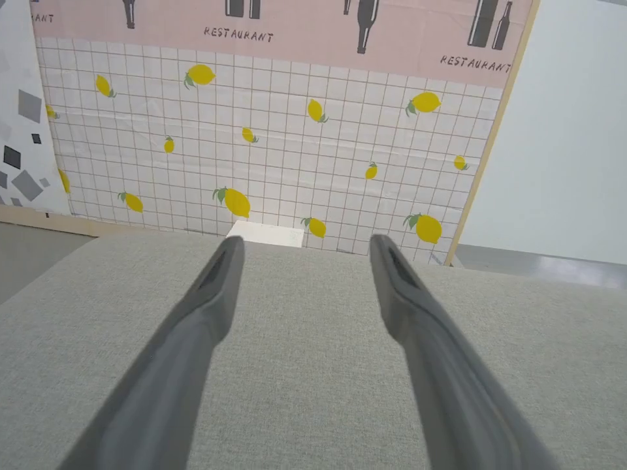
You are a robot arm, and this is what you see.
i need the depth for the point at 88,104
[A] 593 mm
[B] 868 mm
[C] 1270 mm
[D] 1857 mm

B

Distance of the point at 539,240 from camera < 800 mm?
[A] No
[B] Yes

A

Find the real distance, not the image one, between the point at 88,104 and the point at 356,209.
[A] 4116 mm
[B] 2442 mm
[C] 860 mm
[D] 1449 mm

C

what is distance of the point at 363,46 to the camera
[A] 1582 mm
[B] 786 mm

B

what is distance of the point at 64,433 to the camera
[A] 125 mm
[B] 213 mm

B

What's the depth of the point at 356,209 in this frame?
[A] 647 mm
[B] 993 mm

B

